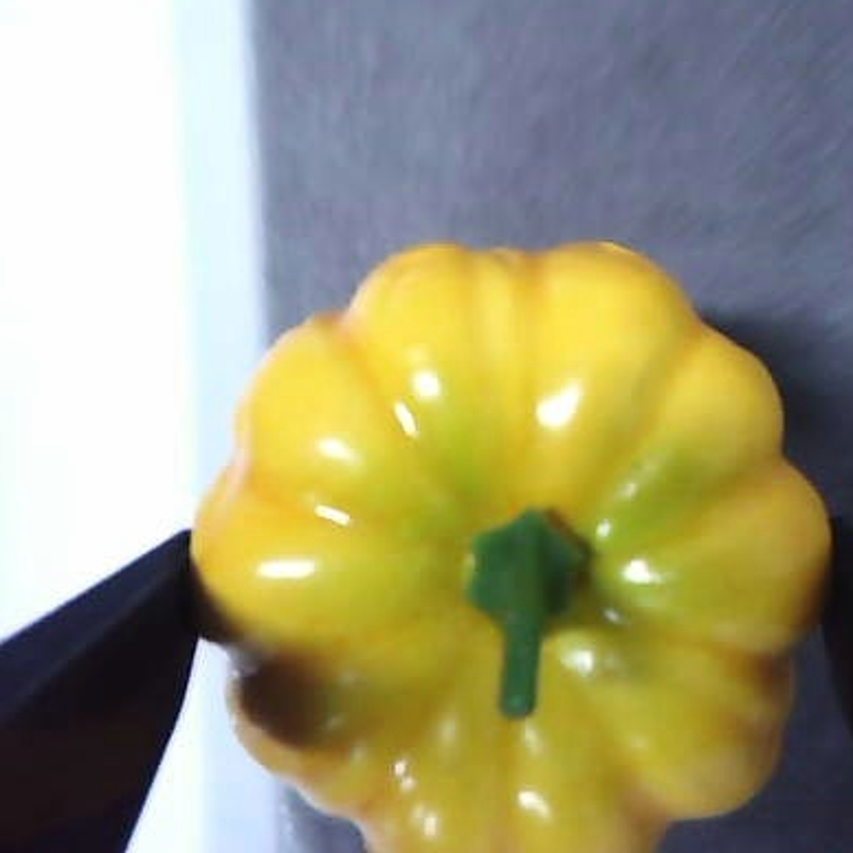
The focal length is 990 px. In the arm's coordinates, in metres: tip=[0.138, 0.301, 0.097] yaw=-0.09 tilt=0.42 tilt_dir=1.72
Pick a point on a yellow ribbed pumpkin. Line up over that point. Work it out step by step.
Yellow ribbed pumpkin: at (513, 548)
Spot straight below the gripper: (515, 560)
Error right in the picture ~ 0.002 m
Error up in the picture ~ 0.007 m
Picture right, in the arm's axes = (cos(yaw), sin(yaw)) = (cos(-0.09), sin(-0.09)) = (0.996, -0.090)
Picture up, in the arm's axes = (-sin(yaw), cos(yaw)) = (0.090, 0.996)
Move = error right * picture right + error up * picture up = 0.002 * (0.996, -0.090) + 0.007 * (0.090, 0.996) = (0.003, 0.007) m
New position = tip + move = (0.138, 0.301) + (0.003, 0.007) = (0.141, 0.308) m
Distance to move = sqrt(0.003**2 + 0.007**2) = 0.008 m
Lined up to begin with (within 0.02 m)? 0.008 < 0.02, so yes
